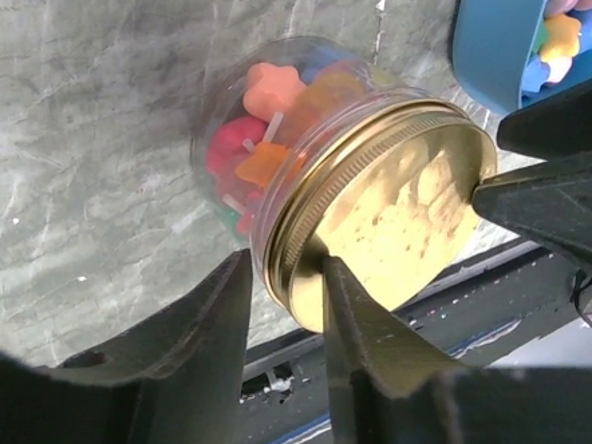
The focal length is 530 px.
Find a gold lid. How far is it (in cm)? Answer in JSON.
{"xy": [383, 205], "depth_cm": 15.0}
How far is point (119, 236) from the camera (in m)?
0.193
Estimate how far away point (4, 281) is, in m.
0.179
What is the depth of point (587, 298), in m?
0.495
